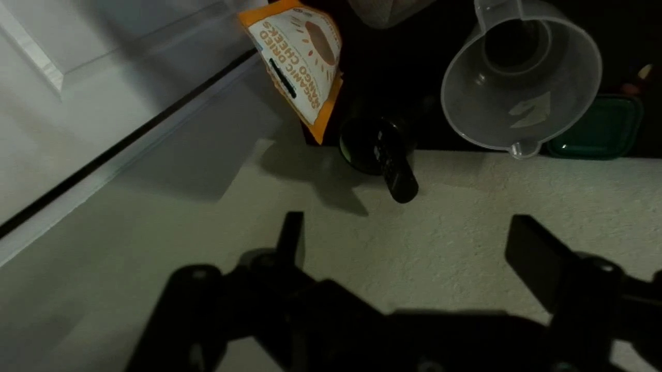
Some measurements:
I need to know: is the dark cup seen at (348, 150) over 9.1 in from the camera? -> yes
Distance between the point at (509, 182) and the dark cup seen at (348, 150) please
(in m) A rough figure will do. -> Looks like 0.21 m.
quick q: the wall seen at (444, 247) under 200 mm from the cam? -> no
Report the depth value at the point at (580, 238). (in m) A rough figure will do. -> I'd estimate 0.39 m.
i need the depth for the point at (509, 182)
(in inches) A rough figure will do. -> I'd say 19 in.
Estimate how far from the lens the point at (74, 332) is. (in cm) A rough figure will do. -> It's about 43 cm away.
